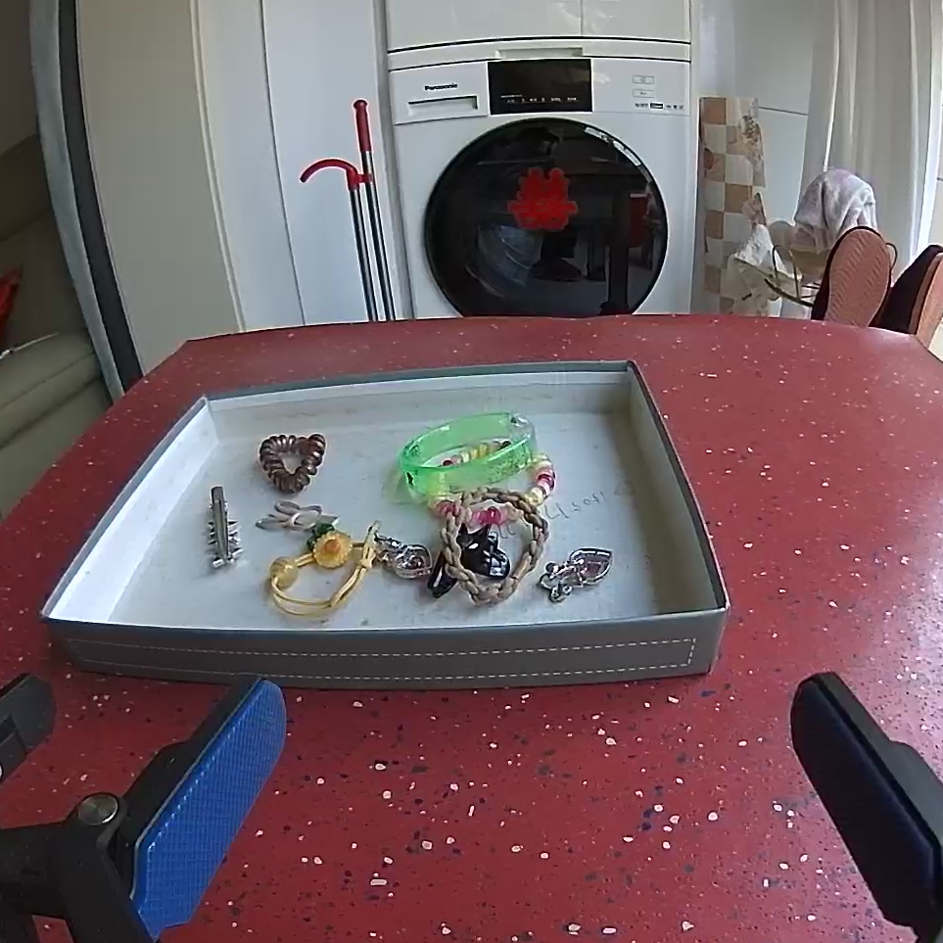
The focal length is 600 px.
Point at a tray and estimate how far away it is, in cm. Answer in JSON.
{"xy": [141, 601], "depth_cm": 25.6}
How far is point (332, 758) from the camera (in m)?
0.196
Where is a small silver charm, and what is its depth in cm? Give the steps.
Position in the image: (588, 566)
Edges: (544, 589), (611, 555)
Span in the image = sqrt((611 - 544)^2 + (589 - 555)^2) = 75 px
Real span: about 3.4 cm
Distance from the camera = focal length * real span / span in the image = 600 * 3.4 / 75 = 27.2 cm
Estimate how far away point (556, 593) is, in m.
0.252
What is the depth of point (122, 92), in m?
0.661
